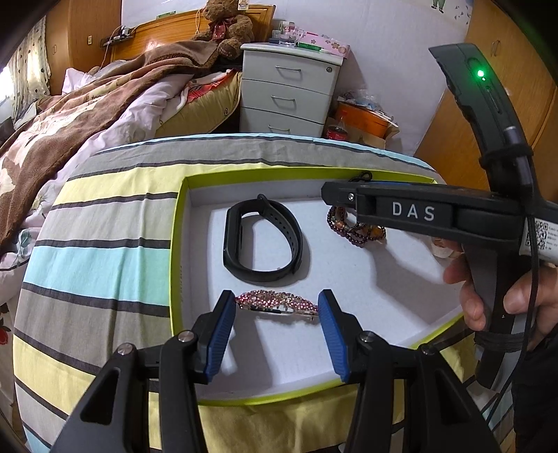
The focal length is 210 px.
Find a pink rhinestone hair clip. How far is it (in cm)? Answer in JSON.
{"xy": [266, 301], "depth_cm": 12.3}
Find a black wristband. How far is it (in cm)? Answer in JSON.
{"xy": [270, 209], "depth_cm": 15.8}
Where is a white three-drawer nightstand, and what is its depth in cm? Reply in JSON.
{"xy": [287, 84], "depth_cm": 69.1}
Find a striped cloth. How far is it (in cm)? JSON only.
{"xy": [96, 288], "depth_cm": 11.7}
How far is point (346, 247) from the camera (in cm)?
16.7
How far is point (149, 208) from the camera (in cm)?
16.5
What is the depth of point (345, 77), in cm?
90.5
